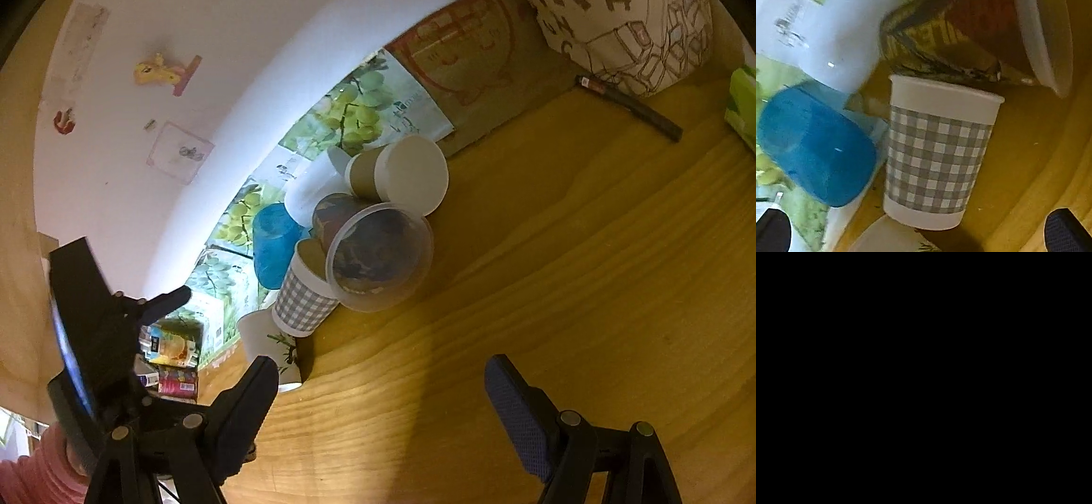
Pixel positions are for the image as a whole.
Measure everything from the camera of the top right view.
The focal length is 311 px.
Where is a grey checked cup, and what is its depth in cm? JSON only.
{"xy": [937, 153], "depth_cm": 18.1}
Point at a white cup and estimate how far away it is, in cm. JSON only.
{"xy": [833, 37], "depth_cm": 27.3}
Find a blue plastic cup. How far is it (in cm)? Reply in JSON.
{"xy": [818, 144], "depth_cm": 25.8}
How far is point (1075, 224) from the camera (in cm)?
9.2
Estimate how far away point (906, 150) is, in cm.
18.9
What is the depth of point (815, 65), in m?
0.283
